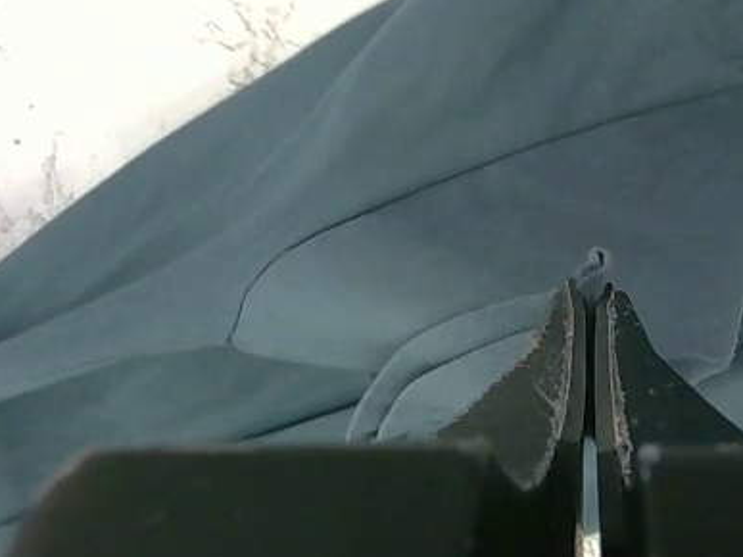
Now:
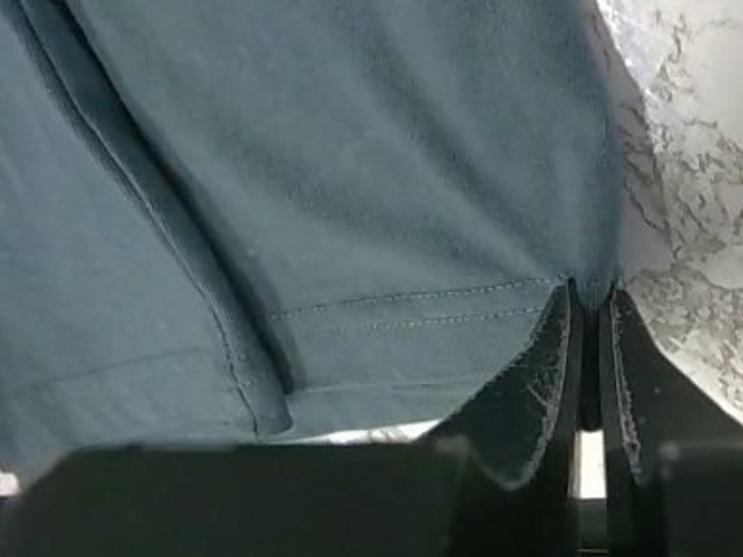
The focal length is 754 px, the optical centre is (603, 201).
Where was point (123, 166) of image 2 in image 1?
hidden
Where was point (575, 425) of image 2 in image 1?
on the gripper
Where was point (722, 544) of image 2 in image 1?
on the gripper
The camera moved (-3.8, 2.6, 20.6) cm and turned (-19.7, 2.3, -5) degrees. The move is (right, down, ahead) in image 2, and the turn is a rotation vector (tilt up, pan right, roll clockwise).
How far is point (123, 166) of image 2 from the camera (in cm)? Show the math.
Same point in image 1: hidden, so can't triangulate
Depth by eye ≈ 16.6 cm
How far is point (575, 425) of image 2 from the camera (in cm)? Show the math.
Same point in image 1: it moves with the camera, so can't triangulate
Depth by eye ≈ 8.3 cm
